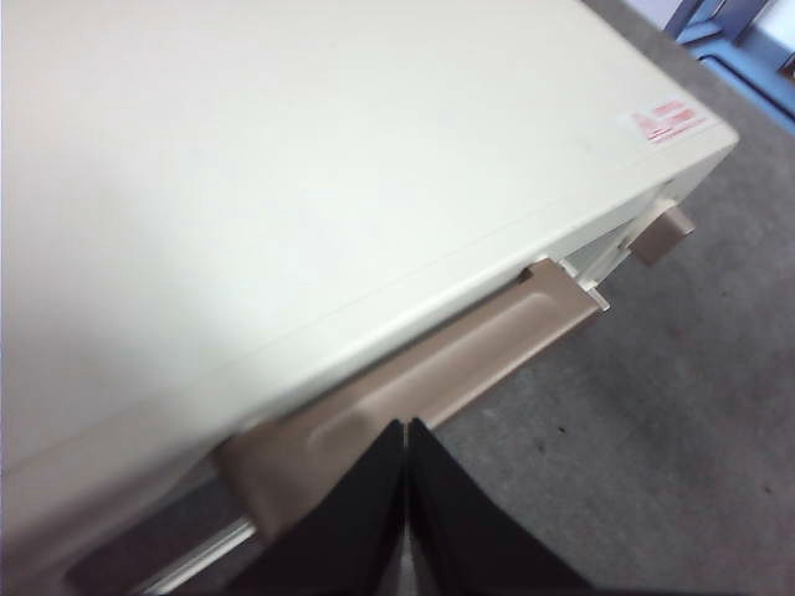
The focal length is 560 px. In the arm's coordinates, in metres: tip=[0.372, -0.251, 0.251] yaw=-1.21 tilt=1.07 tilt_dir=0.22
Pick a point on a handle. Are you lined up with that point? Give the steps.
Handle: at (435, 371)
Spot straight below the gripper: (394, 465)
Gap right in the image ≈ 0.014 m
Gap up in the image ≈ 0.035 m
Image right, in the arm's axes = (cos(yaw), sin(yaw)) = (cos(-1.21), sin(-1.21)) = (0.353, -0.936)
Image up, in the arm's axes = (-sin(yaw), cos(yaw)) = (0.936, 0.353)
Move = gap right × image right + gap up × image up = 0.014 × (0.353, -0.936) + 0.035 × (0.936, 0.353) = (0.038, -0.001) m
Goal = tip + move = (0.372, -0.251) + (0.038, -0.001) = (0.410, -0.252) m
Distance to move = √(0.038² + (-0.001)²) = 0.038 m
Lined up (within 0.02 m)? 0.038 ≥ 0.02, so no
